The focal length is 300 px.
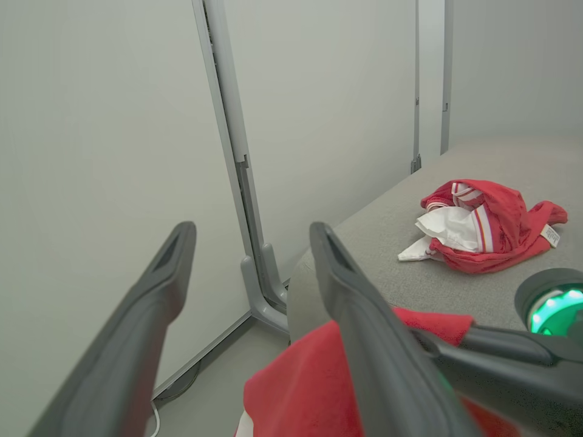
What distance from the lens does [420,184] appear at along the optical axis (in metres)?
0.78

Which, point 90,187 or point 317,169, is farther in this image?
point 317,169

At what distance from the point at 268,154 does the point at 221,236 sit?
0.815ft

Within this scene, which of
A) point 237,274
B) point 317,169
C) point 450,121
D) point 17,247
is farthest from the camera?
point 450,121

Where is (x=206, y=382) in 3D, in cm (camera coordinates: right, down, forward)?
(-21.1, 41.1, 73.3)

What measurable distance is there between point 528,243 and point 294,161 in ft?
1.88

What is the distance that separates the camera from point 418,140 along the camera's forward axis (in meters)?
1.46

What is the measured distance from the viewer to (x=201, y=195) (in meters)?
0.65

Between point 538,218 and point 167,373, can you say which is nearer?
point 538,218

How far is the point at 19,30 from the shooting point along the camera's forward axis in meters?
0.36

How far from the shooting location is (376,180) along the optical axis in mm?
1278

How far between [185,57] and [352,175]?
731mm

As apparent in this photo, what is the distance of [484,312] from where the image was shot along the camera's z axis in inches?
15.16

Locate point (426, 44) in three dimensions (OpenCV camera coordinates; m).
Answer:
(0.555, -0.721, 1.242)

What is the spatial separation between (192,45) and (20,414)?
0.74 metres

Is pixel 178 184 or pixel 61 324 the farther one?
pixel 178 184

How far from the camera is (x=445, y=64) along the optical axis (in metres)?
1.22

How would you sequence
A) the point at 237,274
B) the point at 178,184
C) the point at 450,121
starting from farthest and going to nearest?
1. the point at 450,121
2. the point at 237,274
3. the point at 178,184

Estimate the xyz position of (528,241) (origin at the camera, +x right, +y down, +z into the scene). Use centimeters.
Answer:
(32.6, 3.2, 43.4)

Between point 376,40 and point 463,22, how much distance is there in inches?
13.87

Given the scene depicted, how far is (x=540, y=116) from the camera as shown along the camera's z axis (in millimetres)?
1086

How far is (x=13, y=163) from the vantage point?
386 mm

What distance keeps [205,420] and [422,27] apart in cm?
154.0
